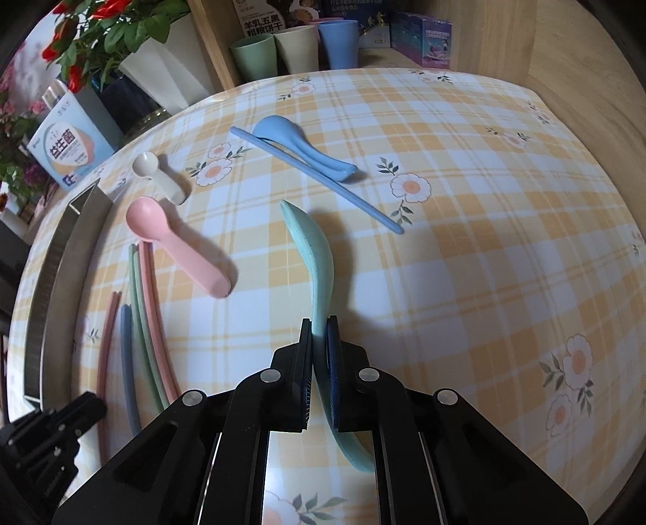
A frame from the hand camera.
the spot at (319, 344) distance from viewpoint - 107 mm.
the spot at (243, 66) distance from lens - 281 mm.
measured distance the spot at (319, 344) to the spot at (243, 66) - 407 mm.
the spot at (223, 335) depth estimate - 136 mm.
